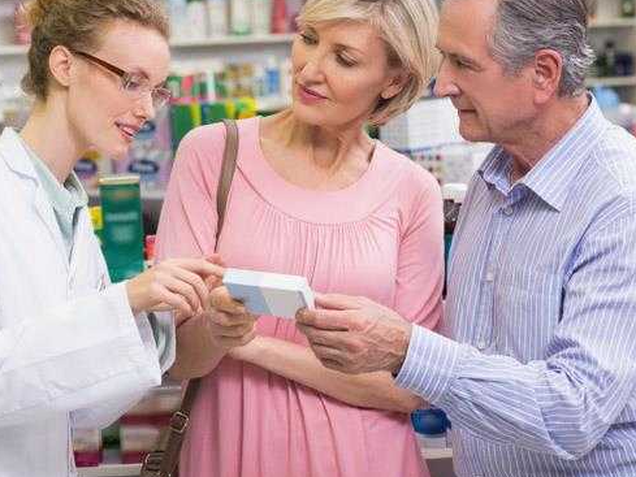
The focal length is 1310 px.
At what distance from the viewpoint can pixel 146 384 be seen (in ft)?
6.29

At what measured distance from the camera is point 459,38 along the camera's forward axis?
6.58ft

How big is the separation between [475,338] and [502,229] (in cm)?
18

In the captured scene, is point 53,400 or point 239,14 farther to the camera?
point 239,14

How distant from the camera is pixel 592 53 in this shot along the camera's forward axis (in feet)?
6.70

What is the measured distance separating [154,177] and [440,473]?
3.95ft

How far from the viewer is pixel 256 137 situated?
94.1 inches

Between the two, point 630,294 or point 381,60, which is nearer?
point 630,294

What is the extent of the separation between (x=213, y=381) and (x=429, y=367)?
0.64m

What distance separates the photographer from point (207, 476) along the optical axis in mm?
2368

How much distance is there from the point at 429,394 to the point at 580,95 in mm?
543

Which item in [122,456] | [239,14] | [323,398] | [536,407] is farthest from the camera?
[239,14]

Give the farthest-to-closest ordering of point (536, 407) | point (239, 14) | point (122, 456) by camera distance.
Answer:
point (239, 14) > point (122, 456) > point (536, 407)

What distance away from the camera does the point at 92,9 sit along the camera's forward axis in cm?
207

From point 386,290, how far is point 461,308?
0.73ft

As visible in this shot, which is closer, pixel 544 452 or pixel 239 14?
pixel 544 452

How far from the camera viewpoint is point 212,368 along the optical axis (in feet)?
7.56

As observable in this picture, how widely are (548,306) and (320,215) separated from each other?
542 mm

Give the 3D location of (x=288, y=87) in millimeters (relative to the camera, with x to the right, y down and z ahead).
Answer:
(-188, -948, 8237)

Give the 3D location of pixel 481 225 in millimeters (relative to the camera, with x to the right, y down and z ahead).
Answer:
(265, -21, 2126)

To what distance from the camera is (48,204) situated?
200 cm

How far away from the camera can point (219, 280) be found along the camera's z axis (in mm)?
2016

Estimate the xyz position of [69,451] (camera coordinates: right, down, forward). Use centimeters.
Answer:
(-39, 34, 208)
